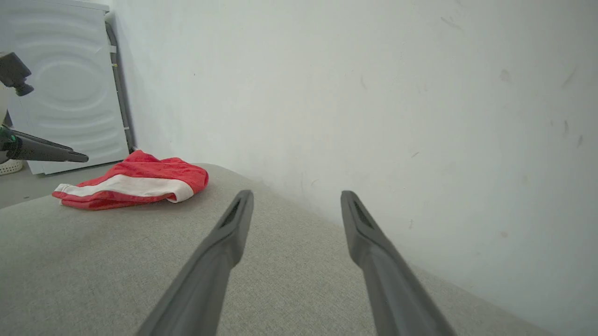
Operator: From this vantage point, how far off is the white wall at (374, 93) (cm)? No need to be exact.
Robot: 40 centimetres
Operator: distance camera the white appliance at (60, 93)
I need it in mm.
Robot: 1155 millimetres
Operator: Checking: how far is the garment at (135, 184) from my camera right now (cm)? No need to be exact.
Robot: 37 centimetres
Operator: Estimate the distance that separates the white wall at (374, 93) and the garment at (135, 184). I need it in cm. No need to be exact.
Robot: 43 centimetres
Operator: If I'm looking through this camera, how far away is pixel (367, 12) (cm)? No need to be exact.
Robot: 38 centimetres
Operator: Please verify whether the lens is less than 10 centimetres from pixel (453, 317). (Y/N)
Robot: N
